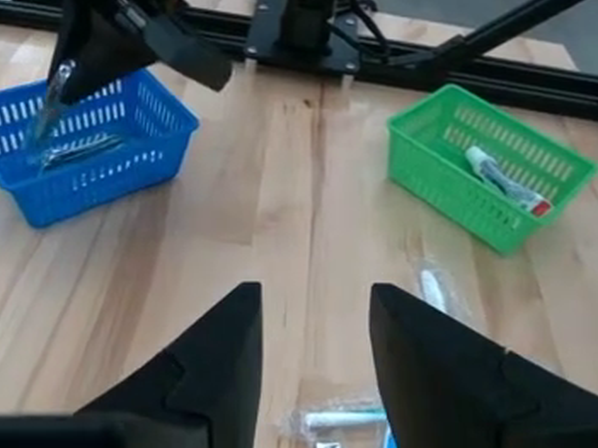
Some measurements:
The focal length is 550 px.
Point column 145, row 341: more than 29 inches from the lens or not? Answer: no
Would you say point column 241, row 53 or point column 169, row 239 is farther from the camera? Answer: point column 241, row 53
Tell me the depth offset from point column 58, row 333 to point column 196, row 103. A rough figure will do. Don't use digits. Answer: eight inches
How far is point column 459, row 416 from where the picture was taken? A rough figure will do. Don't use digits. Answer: three inches
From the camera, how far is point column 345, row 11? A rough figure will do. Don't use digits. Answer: twenty-seven inches
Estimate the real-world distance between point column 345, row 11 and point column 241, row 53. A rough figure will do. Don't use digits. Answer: six inches
